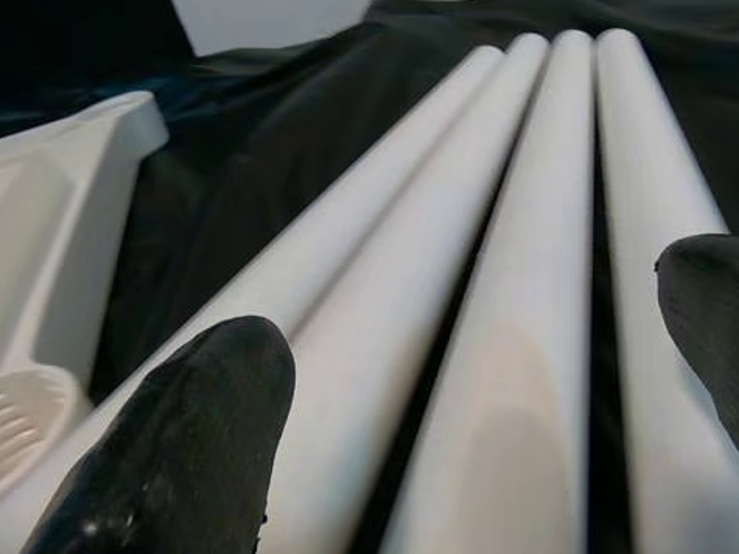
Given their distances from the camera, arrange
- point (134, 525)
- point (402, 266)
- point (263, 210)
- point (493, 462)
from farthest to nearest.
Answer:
1. point (263, 210)
2. point (402, 266)
3. point (493, 462)
4. point (134, 525)

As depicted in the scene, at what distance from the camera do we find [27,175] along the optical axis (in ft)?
1.118

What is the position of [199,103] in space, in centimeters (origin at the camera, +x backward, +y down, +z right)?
(-48.8, -13.5, -13.1)

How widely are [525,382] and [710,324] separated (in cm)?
6.9

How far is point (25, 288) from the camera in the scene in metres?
0.258

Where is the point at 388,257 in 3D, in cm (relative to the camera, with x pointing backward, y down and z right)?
(-20.5, -0.7, 0.6)

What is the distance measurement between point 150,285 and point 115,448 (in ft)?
0.771

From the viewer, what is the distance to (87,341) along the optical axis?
0.261 metres

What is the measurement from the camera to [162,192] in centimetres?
36.8

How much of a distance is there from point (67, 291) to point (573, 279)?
0.201m

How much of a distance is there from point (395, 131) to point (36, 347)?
176mm

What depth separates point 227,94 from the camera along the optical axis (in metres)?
0.496

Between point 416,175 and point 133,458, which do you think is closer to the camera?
point 133,458

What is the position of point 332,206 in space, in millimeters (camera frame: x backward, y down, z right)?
(-246, -28, -14)

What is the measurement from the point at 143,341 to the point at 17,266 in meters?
0.064

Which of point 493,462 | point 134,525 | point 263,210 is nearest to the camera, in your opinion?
point 134,525

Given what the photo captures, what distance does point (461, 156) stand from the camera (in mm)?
265

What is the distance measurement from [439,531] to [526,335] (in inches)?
2.36

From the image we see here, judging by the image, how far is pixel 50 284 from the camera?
0.258 metres

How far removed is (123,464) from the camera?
6.6cm

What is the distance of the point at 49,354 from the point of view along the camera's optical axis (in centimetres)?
23.5

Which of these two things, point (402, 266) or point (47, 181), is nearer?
point (402, 266)

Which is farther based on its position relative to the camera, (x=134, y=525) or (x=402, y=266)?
(x=402, y=266)
